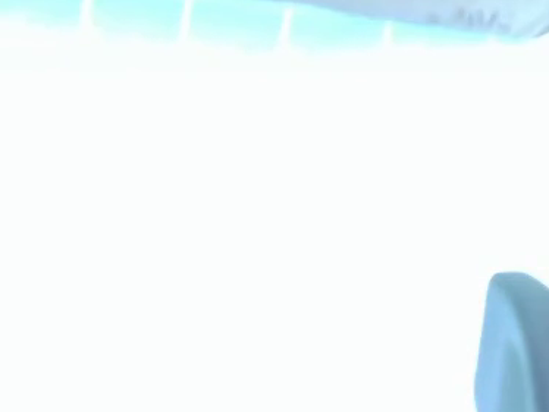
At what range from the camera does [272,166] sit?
42.8cm

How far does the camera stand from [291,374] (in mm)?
413

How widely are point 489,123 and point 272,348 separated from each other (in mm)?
148

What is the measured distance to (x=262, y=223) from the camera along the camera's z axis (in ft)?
1.389

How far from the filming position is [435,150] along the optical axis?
430 millimetres

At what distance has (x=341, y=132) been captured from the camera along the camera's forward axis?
43.0 cm

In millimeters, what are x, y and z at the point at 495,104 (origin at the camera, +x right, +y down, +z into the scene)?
(105, -49, 433)

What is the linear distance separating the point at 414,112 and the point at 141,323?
0.540 ft

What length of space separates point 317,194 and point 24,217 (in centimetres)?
14.1

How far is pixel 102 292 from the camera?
41.7 cm

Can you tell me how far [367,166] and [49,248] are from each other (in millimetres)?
157

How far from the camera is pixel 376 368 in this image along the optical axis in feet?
1.361

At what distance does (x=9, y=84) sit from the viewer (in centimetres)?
43.1

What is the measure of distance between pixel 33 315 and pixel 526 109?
253mm

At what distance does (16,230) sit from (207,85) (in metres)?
0.116

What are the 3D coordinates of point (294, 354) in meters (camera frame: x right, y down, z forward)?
(0.009, 0.068, 0.415)

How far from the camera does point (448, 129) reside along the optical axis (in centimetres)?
43.1

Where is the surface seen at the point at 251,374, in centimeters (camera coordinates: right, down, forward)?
(-1.1, 7.8, 41.3)
